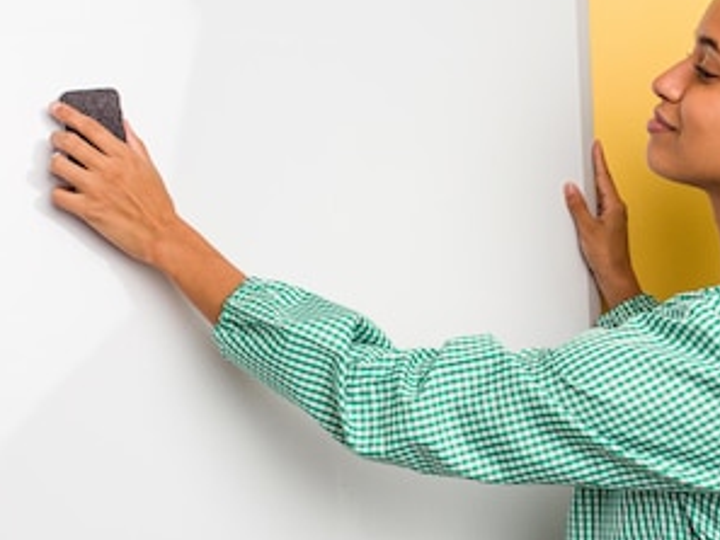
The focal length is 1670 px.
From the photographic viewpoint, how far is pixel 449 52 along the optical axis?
1475mm

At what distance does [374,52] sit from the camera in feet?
4.70

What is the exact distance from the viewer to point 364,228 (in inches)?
55.8

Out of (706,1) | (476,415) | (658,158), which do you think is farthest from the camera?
(706,1)

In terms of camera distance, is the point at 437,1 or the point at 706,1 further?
the point at 706,1

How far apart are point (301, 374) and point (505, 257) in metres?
0.31

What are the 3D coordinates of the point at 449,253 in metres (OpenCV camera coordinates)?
(0.08, -0.01, 1.46)

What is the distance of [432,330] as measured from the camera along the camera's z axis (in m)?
1.44

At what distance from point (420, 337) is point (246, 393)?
0.58 feet

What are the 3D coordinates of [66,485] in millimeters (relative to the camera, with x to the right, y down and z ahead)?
(-218, 161, 1269)

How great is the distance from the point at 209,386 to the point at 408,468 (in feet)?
0.55

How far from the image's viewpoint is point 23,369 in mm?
1264

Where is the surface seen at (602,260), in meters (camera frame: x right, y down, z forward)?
(0.22, -0.01, 1.52)

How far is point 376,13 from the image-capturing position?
1.44 metres

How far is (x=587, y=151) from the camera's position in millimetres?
1551

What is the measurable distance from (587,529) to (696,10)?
2.46 ft

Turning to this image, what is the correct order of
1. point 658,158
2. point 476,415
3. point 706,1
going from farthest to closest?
point 706,1 → point 658,158 → point 476,415

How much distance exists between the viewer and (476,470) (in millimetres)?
1234

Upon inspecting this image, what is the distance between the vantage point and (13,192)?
1.27 meters

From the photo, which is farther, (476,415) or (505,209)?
(505,209)

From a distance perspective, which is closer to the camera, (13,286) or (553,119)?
(13,286)

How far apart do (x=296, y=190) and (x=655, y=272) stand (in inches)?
22.8

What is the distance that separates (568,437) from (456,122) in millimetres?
366
